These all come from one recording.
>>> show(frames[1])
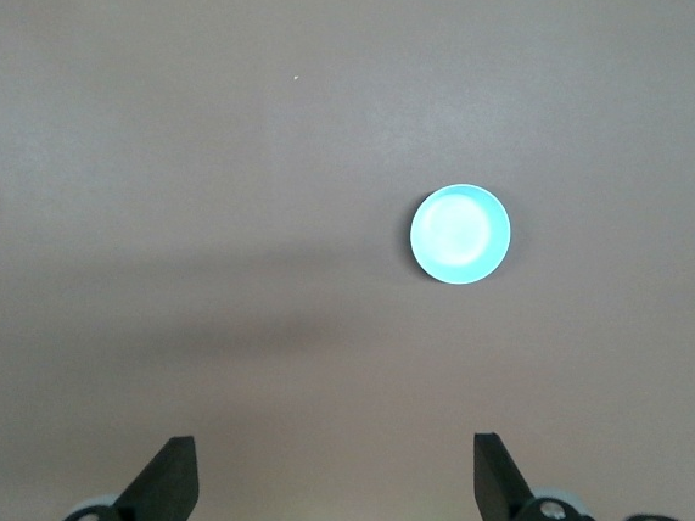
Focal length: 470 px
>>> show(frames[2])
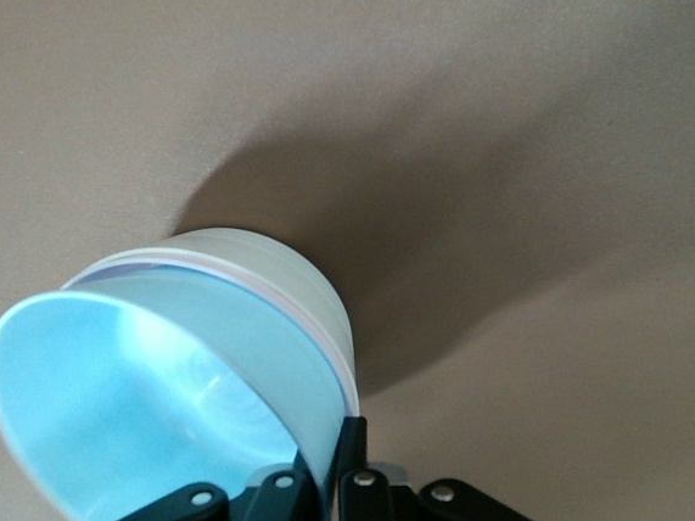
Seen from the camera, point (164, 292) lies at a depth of 12.7 centimetres.
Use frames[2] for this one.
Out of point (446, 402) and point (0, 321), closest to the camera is point (0, 321).
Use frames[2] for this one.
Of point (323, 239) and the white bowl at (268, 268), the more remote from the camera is point (323, 239).
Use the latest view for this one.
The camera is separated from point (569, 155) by 15.3 centimetres.
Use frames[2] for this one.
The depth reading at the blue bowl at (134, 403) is 17.7 centimetres.
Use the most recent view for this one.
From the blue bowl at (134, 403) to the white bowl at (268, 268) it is 7.7 centimetres.
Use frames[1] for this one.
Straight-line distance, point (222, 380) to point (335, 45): 45.3 centimetres.
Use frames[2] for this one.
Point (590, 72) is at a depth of 14.2 centimetres.
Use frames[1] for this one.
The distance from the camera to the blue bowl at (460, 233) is 59.4 centimetres.
